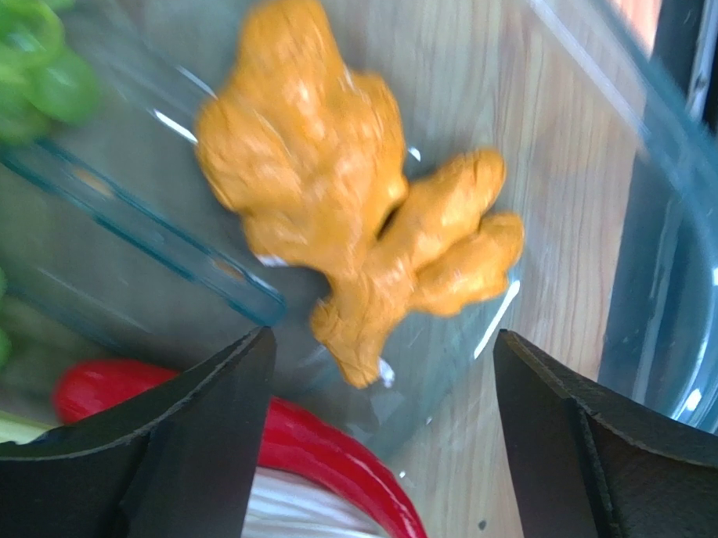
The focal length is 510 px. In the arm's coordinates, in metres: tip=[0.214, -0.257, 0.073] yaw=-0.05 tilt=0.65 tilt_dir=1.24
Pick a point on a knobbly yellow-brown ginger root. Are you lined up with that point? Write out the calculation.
Knobbly yellow-brown ginger root: at (298, 126)
Spot straight below the gripper: (364, 307)
Error right in the image: about -0.022 m
Error up in the image: about 0.062 m
Image right, in the arm's axes = (cos(yaw), sin(yaw)) = (cos(-0.05), sin(-0.05)) = (0.999, -0.050)
Image up, in the arm's axes = (-sin(yaw), cos(yaw)) = (0.050, 0.999)
Move = error right * image right + error up * image up = -0.022 * (0.999, -0.050) + 0.062 * (0.050, 0.999) = (-0.019, 0.063) m
Goal = tip + move = (0.214, -0.257) + (-0.019, 0.063) = (0.195, -0.194) m
Distance to move = sqrt((-0.019)^2 + 0.063^2) = 0.066 m
Lined up (within 0.02 m)? 0.066 >= 0.02, so no
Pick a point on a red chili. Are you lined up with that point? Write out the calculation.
Red chili: at (308, 449)
Spot straight below the gripper: (364, 307)
Error right in the image: about -0.022 m
Error up in the image: about -0.046 m
Image right, in the arm's axes = (cos(yaw), sin(yaw)) = (cos(-0.05), sin(-0.05)) = (0.999, -0.050)
Image up, in the arm's axes = (-sin(yaw), cos(yaw)) = (0.050, 0.999)
Move = error right * image right + error up * image up = -0.022 * (0.999, -0.050) + (-0.046) * (0.050, 0.999) = (-0.024, -0.045) m
Goal = tip + move = (0.214, -0.257) + (-0.024, -0.045) = (0.190, -0.302) m
Distance to move = sqrt((-0.024)^2 + (-0.045)^2) = 0.051 m
Lined up (within 0.02 m)? 0.051 >= 0.02, so no
